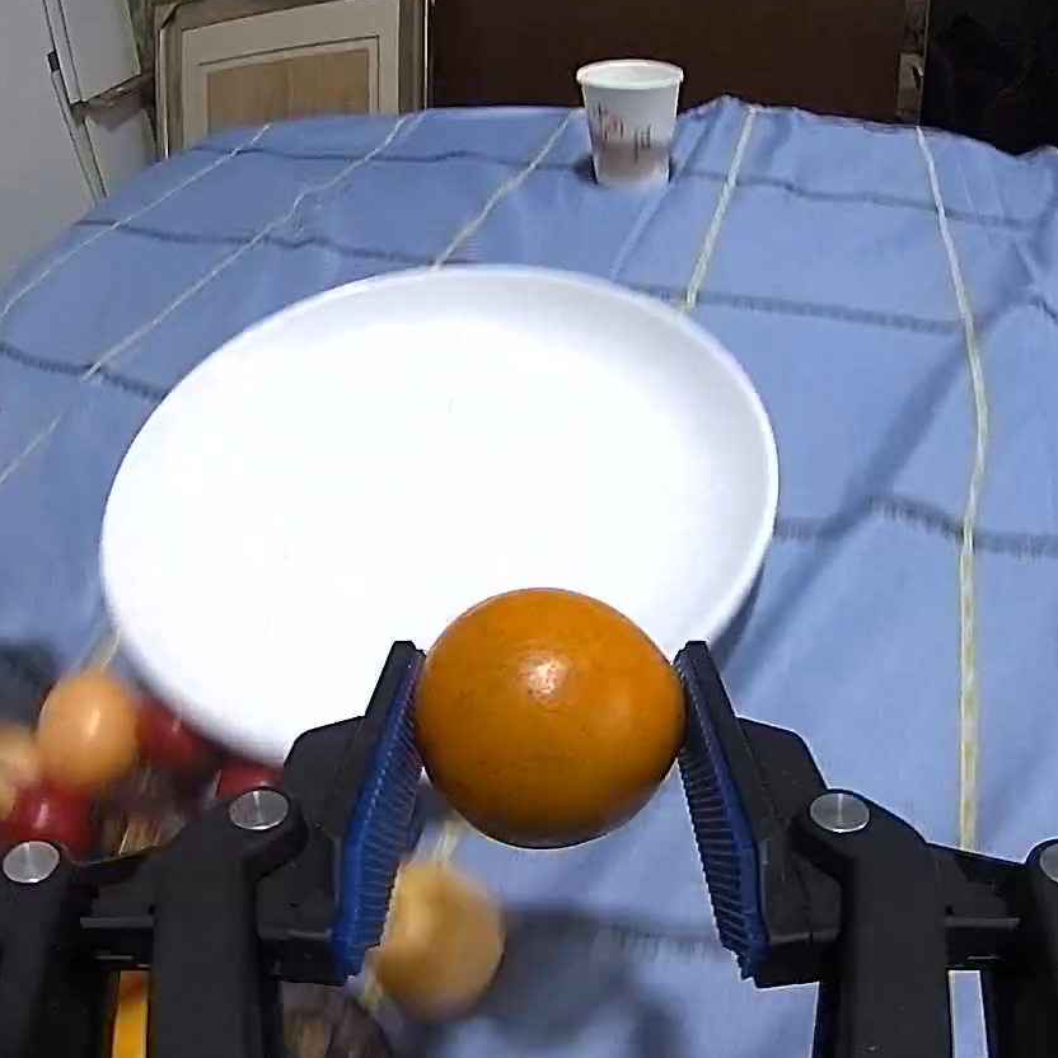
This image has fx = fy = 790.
The way the largest orange located at (544, 703) must go, vertically in the frame, to land at the white plate located at (410, 445) is up.
toward the white plate located at (410, 445), the camera-relative depth direction for the largest orange located at (544, 703): farther
The white plate located at (410, 445) lies, in relation to the cup, on the left side of it in the image.
The way the cup must go, vertically in the frame, to land at the white plate located at (410, 445) is down.
the cup is the destination; in depth from the camera, the largest orange located at (544, 703) goes farther
